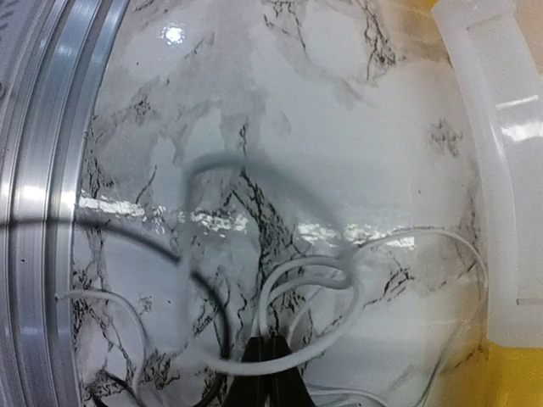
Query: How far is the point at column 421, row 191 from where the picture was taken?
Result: Approximately 0.100 m.
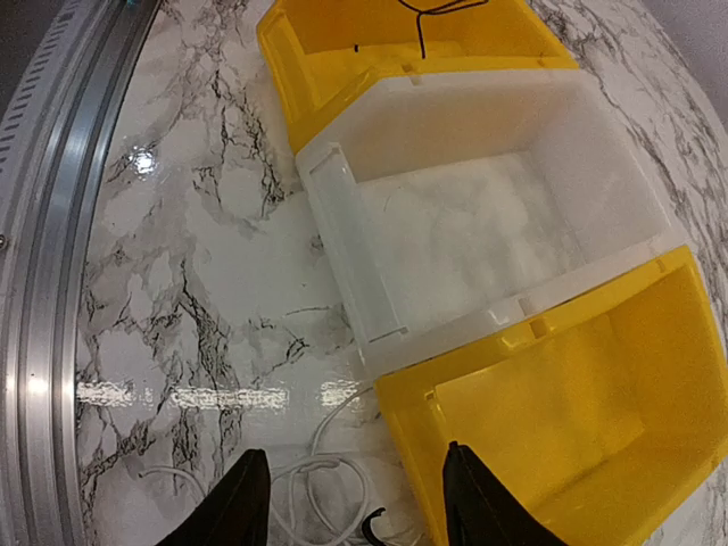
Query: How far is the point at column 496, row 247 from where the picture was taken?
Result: Approximately 0.230 m.
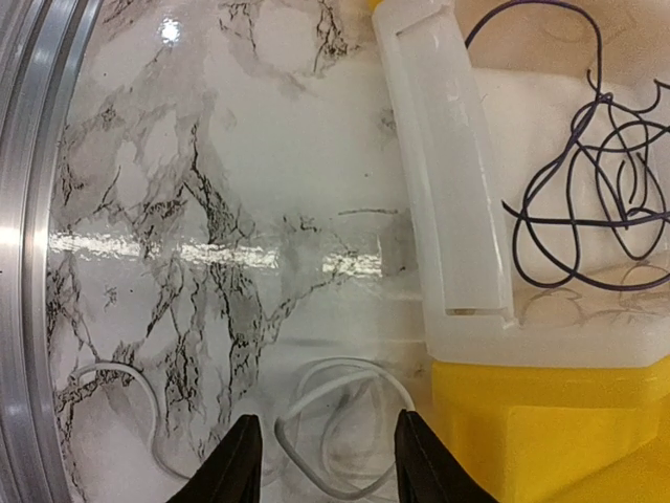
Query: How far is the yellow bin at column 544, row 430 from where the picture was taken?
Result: Approximately 0.135 m.
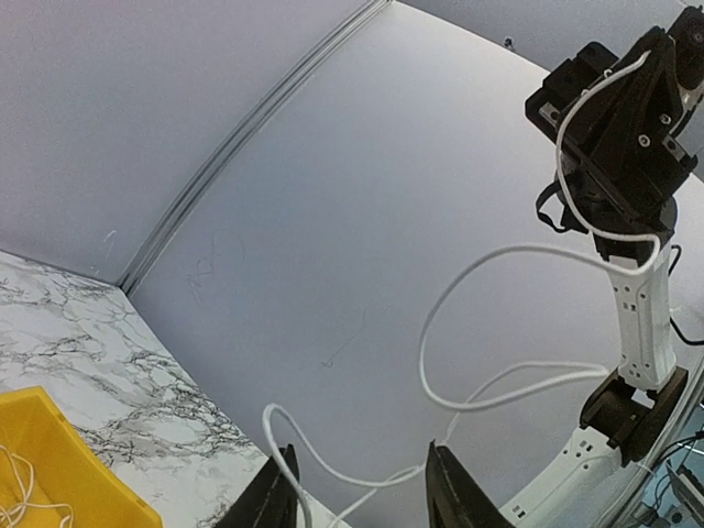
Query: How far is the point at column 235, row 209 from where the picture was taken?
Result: Approximately 0.707 m.
